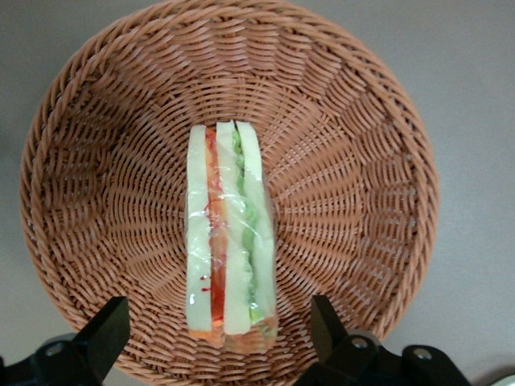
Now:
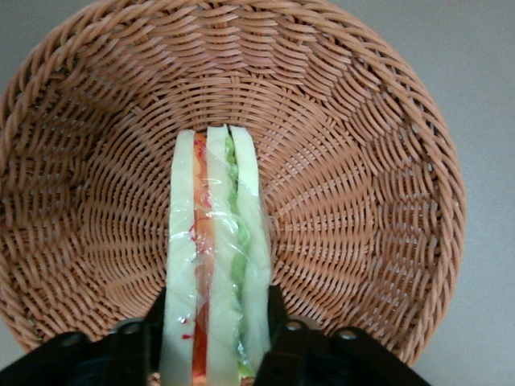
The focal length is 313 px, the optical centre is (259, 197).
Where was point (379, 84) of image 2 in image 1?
[365, 85]
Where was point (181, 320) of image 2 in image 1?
[200, 278]
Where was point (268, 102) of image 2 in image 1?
[270, 100]
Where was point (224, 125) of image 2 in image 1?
[231, 121]
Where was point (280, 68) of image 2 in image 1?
[281, 71]
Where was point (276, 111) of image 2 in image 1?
[277, 108]
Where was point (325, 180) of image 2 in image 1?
[320, 169]
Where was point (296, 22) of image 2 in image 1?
[294, 33]
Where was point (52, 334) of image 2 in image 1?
[83, 301]
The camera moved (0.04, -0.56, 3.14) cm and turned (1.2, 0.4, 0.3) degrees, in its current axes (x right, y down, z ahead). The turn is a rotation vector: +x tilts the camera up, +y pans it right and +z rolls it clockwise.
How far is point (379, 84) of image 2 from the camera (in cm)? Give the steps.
In image 1: (365, 85)
Lens distortion: small
Corrected for the turn = (365, 85) rotated by (-1.2, -0.4, -0.3) degrees = (361, 92)
Parallax in x = 361 - 379 = -18 px
Pixels from centre = 361 - 259 = 102 px
Depth = (focal length · move right - pixels from centre · move ahead) / parallax = (313 · 0.04 - 102 · 3.14) / (-18) = (12.52 - 320.28) / (-18) = -307.76 / (-18) = 17.1 cm
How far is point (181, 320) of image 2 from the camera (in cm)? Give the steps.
In image 1: (200, 278)
Lens distortion: small
Corrected for the turn = (200, 278) rotated by (-1.2, -0.4, -0.3) degrees = (198, 285)
Parallax in y = 285 - 320 = -35 px
Pixels from centre = 285 - 197 = 88 px
Depth = (focal length · move down - pixels from centre · move ahead) / parallax = (313 · (-0.56) - 88 · 3.14) / (-35) = (-175.28 - 276.32) / (-35) = -451.6 / (-35) = 12.9 cm
